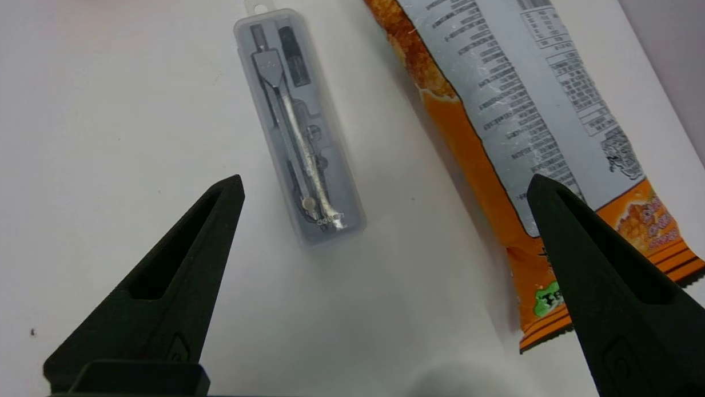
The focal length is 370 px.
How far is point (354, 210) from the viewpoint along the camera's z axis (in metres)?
0.189

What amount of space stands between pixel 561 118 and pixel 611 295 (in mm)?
118

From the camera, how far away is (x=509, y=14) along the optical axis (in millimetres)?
179

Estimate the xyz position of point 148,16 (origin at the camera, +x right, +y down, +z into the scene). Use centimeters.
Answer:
(-11.4, -10.1, 20.6)

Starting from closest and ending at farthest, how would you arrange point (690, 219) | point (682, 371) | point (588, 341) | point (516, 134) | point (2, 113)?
point (682, 371) < point (588, 341) < point (516, 134) < point (2, 113) < point (690, 219)

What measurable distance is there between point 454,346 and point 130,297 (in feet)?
0.555

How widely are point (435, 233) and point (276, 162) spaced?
9.6 cm

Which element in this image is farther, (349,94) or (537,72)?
(349,94)

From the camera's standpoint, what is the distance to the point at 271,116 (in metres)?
0.193

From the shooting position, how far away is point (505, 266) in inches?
8.13

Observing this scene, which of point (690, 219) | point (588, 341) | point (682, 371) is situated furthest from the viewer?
point (690, 219)

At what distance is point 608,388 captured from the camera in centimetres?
7.6

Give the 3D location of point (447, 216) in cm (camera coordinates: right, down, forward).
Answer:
(5.3, 1.0, 20.7)

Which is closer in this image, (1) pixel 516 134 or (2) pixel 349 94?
(1) pixel 516 134

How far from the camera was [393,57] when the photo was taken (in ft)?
0.717

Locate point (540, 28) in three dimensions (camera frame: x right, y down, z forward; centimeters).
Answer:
(9.2, -8.3, 18.2)

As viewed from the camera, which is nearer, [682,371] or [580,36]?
[682,371]

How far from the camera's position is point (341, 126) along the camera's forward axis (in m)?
0.209

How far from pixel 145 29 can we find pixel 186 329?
7.57 inches

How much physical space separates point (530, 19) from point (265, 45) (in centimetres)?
13.5

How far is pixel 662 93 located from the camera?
0.234 meters

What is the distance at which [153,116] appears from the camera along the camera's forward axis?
198 millimetres

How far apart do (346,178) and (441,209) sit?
0.190ft
